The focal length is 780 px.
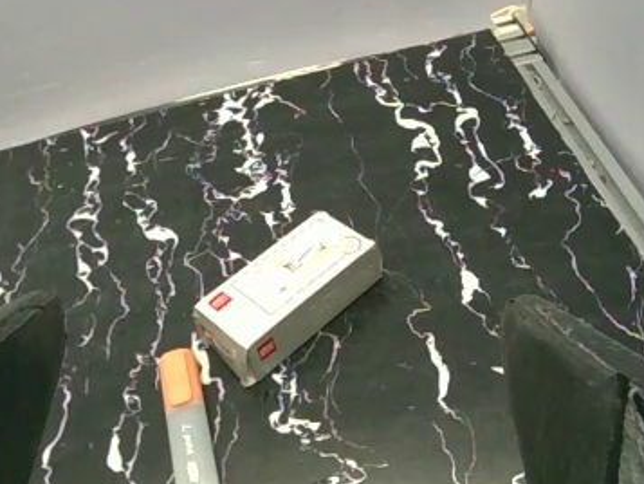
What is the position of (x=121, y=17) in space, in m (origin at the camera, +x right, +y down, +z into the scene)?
(-0.178, -0.200, 0.689)

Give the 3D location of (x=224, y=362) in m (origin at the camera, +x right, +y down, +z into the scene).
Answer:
(-0.062, 0.075, 0.497)

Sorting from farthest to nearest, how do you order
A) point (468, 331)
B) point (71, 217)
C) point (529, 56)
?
point (529, 56) → point (71, 217) → point (468, 331)

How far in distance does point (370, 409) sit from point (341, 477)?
0.045 m

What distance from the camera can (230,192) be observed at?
2.034 ft

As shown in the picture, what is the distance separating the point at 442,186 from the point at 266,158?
15.2 cm

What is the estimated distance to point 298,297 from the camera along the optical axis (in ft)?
1.579

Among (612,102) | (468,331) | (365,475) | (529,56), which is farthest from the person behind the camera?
(529,56)

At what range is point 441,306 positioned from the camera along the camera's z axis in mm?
500

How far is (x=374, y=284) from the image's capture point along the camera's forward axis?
522mm

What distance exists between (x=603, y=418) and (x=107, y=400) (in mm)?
436

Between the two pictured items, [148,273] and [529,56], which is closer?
[148,273]

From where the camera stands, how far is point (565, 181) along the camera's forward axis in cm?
56.1

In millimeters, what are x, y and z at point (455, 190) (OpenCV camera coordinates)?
(98, -38, 573)

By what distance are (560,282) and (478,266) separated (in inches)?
2.08

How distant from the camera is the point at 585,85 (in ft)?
2.083

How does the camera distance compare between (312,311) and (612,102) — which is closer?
(312,311)

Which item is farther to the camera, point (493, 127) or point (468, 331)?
point (493, 127)

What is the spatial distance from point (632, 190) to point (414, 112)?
0.191 meters

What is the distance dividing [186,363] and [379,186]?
0.205 meters

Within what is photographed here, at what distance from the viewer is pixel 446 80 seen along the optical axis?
2.215 feet

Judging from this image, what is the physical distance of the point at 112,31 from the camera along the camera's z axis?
69.6 centimetres

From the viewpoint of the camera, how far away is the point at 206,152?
66.3cm
